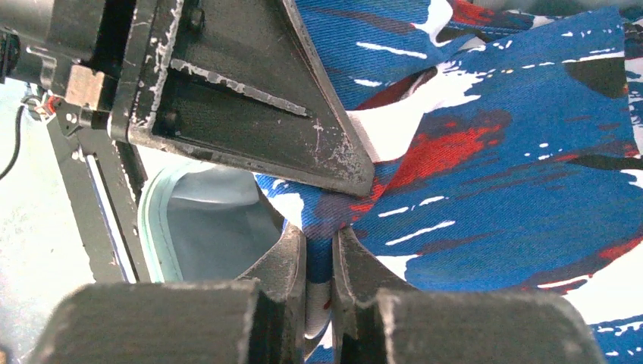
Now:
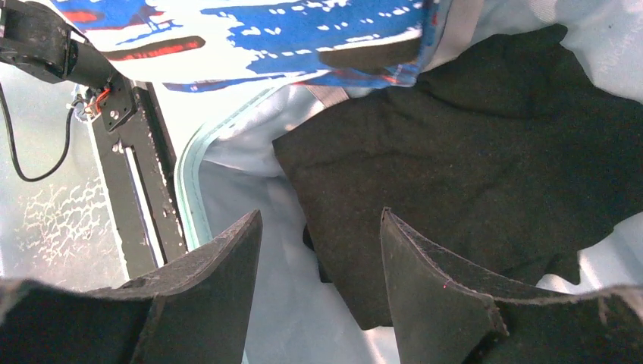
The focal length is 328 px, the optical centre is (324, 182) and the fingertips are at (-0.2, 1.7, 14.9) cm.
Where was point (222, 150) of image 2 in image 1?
[193, 183]
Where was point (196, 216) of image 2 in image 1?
[164, 265]
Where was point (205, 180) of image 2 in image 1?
[174, 219]
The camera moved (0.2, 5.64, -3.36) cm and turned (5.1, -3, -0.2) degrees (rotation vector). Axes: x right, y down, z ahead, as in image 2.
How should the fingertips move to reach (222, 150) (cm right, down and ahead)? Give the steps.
Same point in image 1: (193, 183)
Lens distortion: small
With the camera's turn undone = (193, 183) rotated by (-5.1, 3, 0.2) degrees = (212, 212)
Parallax in y = 212 - 150 = 62 px
Pixels from centre = 212 - 182 = 30 px
Depth = (focal length * move down - pixels from centre * move ahead) / parallax = (328 * 5.64 - 30 * (-3.36)) / 62 = (1849.92 - (-100.8)) / 62 = 1950.72 / 62 = 31.5 cm
Right of the camera = (x - centre x) * depth / focal length = (222 - 324) * 31.5 / 328 = -9.8 cm
Down from the camera = (y - centre y) * depth / focal length = (150 - 182) * 31.5 / 328 = -3.1 cm
Offset = (right, down, depth) - fingertips = (-9.8, -3.1, 31.5) - (-0.2, 1.7, 14.9) = (-9.6, -4.8, 16.6) cm
Between the fingers? no
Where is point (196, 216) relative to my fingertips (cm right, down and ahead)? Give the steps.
Same point in image 1: (164, 265)
Lens distortion: small
With the camera's turn undone = (164, 265) rotated by (-5.1, 3, 0.2) degrees = (181, 294)
Parallax in y = 294 - 216 = 78 px
Pixels from centre = 294 - 182 = 112 px
Depth = (focal length * move down - pixels from centre * move ahead) / parallax = (328 * 5.64 - 112 * (-3.36)) / 78 = (1849.92 - (-376.32)) / 78 = 2226.24 / 78 = 28.5 cm
Right of the camera = (x - centre x) * depth / focal length = (196 - 324) * 28.5 / 328 = -11.1 cm
Down from the camera = (y - centre y) * depth / focal length = (216 - 182) * 28.5 / 328 = 3.0 cm
Offset = (right, down, depth) - fingertips = (-11.1, 3.0, 28.5) - (-0.2, 1.7, 14.9) = (-10.9, 1.3, 13.6) cm
Between the fingers? no
